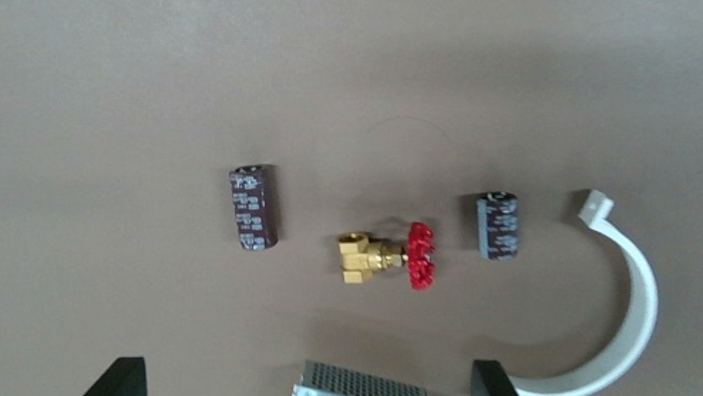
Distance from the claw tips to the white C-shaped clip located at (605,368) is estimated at 14.8 inches.
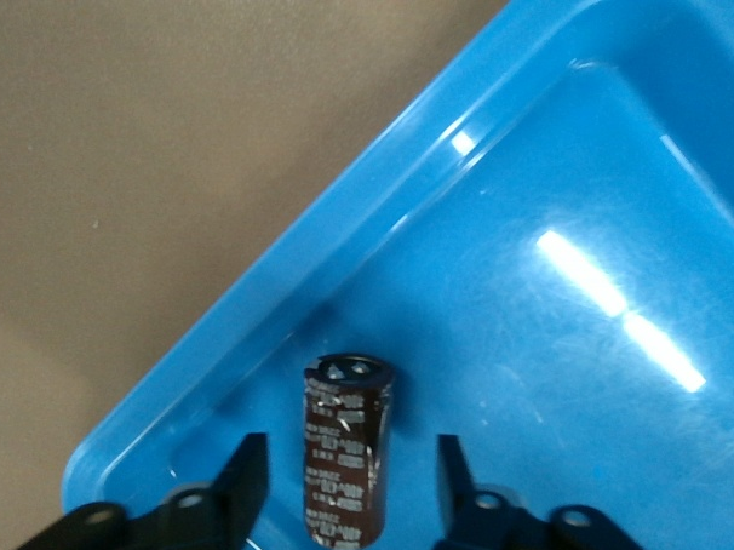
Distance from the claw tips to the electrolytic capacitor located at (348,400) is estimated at 1.5 inches.
